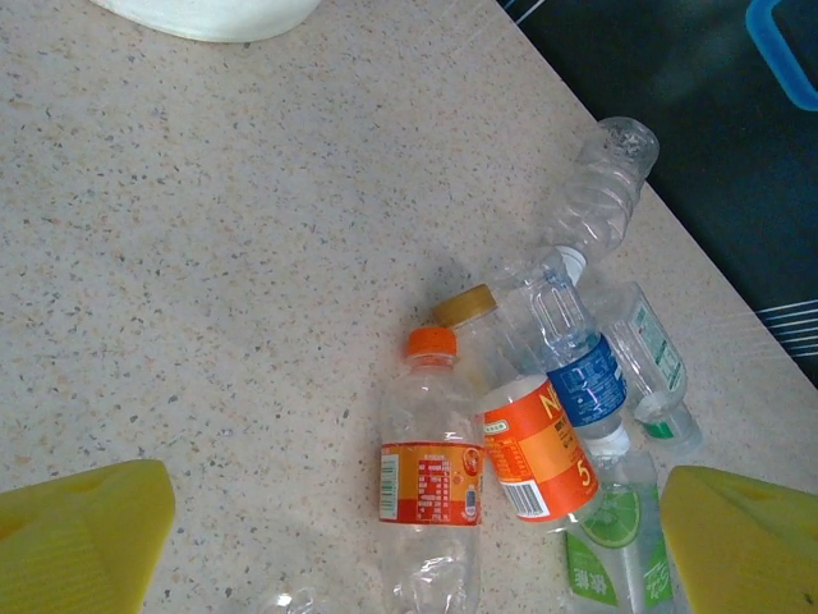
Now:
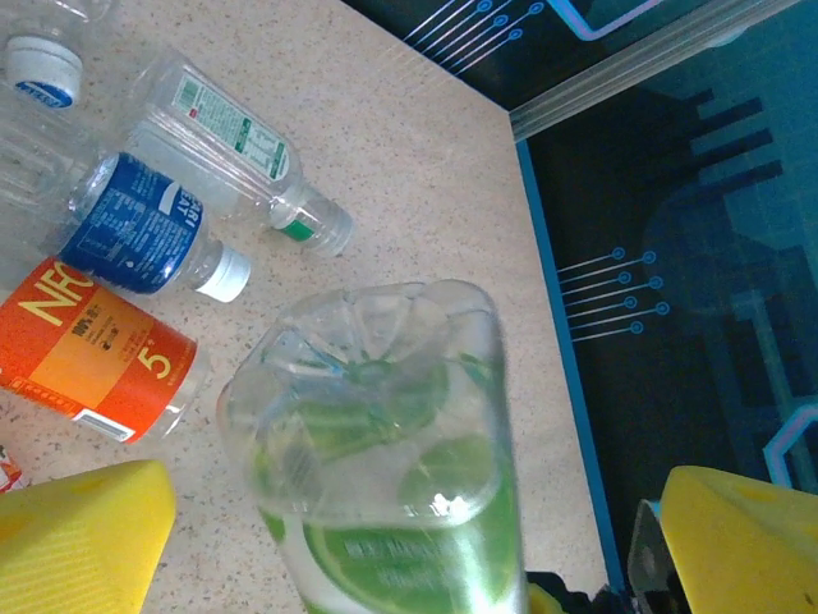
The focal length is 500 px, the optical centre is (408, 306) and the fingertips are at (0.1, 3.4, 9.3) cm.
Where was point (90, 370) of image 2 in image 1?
[552, 455]
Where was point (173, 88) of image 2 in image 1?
[633, 310]
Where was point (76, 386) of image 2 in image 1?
[539, 461]
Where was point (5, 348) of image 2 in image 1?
[519, 415]
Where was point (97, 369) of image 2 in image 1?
[556, 457]
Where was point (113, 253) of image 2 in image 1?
[575, 389]
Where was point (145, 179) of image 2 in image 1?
[611, 354]
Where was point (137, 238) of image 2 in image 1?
[596, 386]
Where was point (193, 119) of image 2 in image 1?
[639, 334]
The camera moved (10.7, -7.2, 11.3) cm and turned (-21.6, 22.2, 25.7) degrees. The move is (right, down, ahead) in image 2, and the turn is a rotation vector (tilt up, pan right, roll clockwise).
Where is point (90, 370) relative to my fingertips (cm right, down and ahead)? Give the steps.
Same point in image 1: (552, 455)
Lens distortion: small
With the camera's turn undone = (552, 455) rotated by (21.6, -22.2, -25.7) degrees = (363, 234)
Parallax in x = 363 - 90 = 273 px
Pixels from centre = 363 - 408 = -45 px
Depth = (focal length · move right - pixels from centre · move ahead) / parallax = (500 · 10.7 - (-45) · 11.3) / 273 = (5350 - (-508.5)) / 273 = 5858.5 / 273 = 21.5 cm
Right of the camera ≈ -13.9 cm
Down from the camera ≈ 2.8 cm
From the fingertips = (right, down, depth) - fingertips = (-13.9, 2.8, 21.5) - (0.1, 3.4, 9.3) = (-14.0, -0.6, 12.2) cm
If I closed now, would that point be between the fingertips? no
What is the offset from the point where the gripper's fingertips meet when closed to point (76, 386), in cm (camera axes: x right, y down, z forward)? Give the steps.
Same point in image 1: (539, 461)
Lens distortion: small
With the camera's turn undone = (539, 461) rotated by (21.6, -22.2, -25.7) degrees = (355, 245)
Parallax in x = 355 - 76 = 279 px
Pixels from centre = 355 - 408 = -53 px
Depth = (focal length · move right - pixels from centre · move ahead) / parallax = (500 · 10.7 - (-53) · 11.3) / 279 = (5350 - (-598.9)) / 279 = 5948.9 / 279 = 21.3 cm
Right of the camera ≈ -14.4 cm
Down from the camera ≈ 3.5 cm
From the fingertips = (right, down, depth) - fingertips = (-14.4, 3.5, 21.3) - (0.1, 3.4, 9.3) = (-14.5, 0.1, 12.0) cm
If I closed now, would that point be between the fingertips? no
